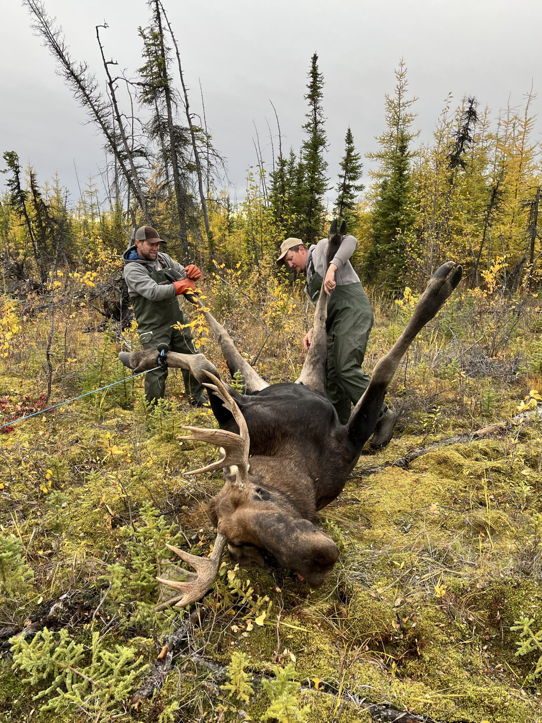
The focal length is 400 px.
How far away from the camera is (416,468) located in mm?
3738

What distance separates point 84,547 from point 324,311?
288 cm

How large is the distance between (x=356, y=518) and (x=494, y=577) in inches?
41.6

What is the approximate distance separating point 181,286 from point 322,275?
5.86ft

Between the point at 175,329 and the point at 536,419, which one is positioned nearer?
the point at 536,419

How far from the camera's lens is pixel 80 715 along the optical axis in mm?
1682

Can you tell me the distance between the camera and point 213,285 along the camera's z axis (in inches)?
325

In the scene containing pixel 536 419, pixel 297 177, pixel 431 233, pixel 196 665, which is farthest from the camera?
pixel 297 177

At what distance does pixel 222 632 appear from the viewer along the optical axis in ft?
6.67

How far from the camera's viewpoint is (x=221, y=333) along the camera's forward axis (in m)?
4.11

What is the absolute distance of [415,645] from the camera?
192 centimetres

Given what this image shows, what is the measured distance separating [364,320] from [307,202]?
16771 mm

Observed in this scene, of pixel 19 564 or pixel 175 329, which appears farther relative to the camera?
pixel 175 329

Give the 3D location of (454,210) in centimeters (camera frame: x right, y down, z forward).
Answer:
(755, -623, 1663)

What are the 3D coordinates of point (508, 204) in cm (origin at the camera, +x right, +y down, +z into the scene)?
(1029, -679, 1743)

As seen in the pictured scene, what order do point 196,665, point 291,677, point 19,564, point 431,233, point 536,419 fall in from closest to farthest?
point 291,677 → point 196,665 → point 19,564 → point 536,419 → point 431,233

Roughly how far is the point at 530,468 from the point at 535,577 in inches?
57.0

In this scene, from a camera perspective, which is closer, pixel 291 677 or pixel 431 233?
pixel 291 677

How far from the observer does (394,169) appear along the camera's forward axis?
62.9 feet

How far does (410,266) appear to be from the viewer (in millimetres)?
13643

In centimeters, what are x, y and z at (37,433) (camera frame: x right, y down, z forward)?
(-256, 79, 447)

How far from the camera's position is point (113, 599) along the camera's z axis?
7.34ft

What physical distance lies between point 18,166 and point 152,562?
691 inches
